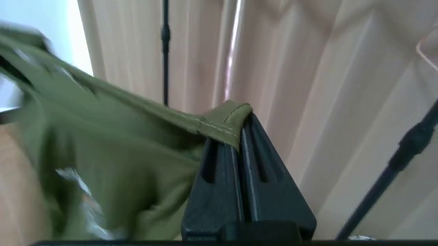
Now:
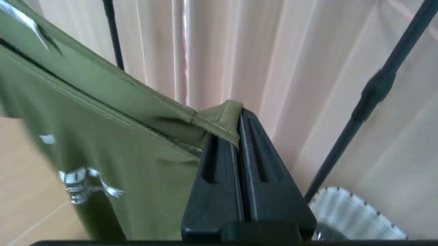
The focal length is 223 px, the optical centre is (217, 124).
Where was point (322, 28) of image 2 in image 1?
[359, 79]
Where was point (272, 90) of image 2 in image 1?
[305, 130]
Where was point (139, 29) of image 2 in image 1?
[188, 65]
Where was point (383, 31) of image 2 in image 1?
[420, 87]
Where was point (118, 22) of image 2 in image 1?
[169, 57]
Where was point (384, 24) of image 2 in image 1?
[421, 81]
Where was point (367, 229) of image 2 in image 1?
out of view
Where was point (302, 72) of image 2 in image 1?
[336, 117]
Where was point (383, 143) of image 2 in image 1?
[420, 195]
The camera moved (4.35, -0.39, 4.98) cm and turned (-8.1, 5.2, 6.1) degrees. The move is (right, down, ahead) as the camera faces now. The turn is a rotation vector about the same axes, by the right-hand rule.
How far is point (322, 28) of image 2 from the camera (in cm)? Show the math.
In image 1: (359, 79)
Lens distortion: small
Corrected for the turn = (359, 79) rotated by (8.1, -5.2, -6.1) degrees = (330, 34)
Disparity in x = 330 - 322 = 8 px, too small to triangulate
Depth by eye ≈ 51.1 cm
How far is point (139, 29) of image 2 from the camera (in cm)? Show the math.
In image 1: (188, 65)
Lens distortion: small
Corrected for the turn = (188, 65) rotated by (8.1, -5.2, -6.1) degrees = (157, 33)
Disparity in x = 157 - 139 = 18 px
Pixels from centre = 157 - 217 = -60 px
Depth = (focal length * move right - pixels from centre * move ahead) / disparity = (223 * 4.35 - (-60) * 4.98) / 18 = (970.05 - (-298.8)) / 18 = 1268.85 / 18 = 70.5 cm
